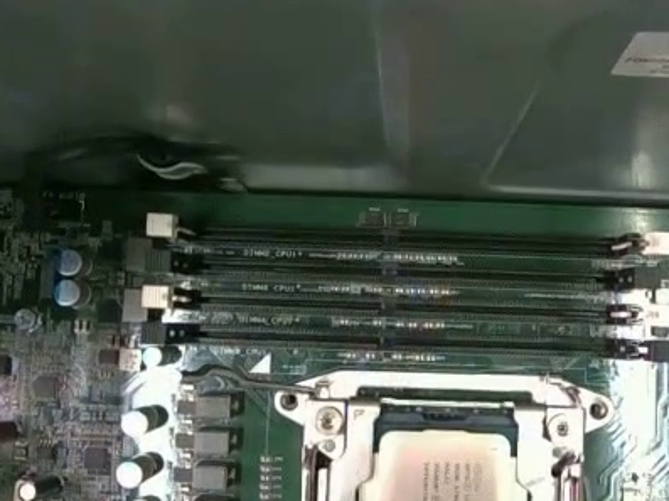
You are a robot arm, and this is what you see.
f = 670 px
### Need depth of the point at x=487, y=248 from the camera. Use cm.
About 20.0 centimetres.

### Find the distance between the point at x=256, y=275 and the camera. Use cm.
About 20.7 centimetres.

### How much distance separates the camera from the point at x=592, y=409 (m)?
About 0.194 metres.

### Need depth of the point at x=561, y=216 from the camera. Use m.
About 0.199 metres.

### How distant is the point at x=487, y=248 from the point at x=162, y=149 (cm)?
About 9.6 centimetres.

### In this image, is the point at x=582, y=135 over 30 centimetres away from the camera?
No.

